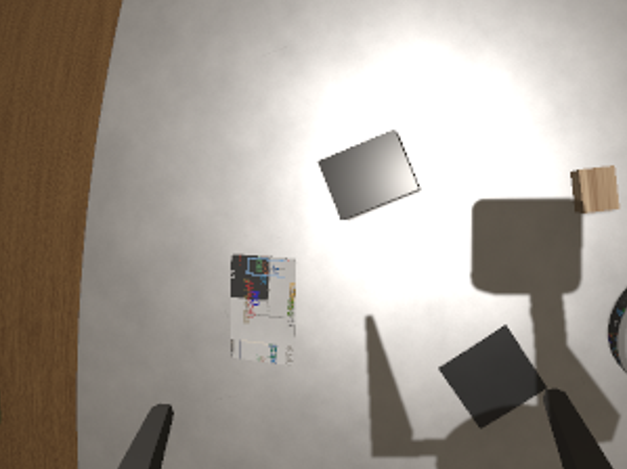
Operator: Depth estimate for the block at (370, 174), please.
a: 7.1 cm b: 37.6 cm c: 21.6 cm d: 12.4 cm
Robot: b
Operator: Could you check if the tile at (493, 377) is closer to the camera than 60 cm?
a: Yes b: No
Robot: a
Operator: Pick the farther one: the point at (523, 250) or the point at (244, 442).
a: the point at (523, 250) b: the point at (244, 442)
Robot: b
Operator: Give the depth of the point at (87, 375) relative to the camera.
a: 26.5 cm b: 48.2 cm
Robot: b
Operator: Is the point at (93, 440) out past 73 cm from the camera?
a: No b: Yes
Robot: a
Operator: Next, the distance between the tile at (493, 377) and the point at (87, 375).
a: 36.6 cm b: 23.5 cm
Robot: a
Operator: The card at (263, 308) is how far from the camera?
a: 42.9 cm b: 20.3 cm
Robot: a
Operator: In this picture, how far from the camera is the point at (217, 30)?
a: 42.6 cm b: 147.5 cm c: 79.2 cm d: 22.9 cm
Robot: a
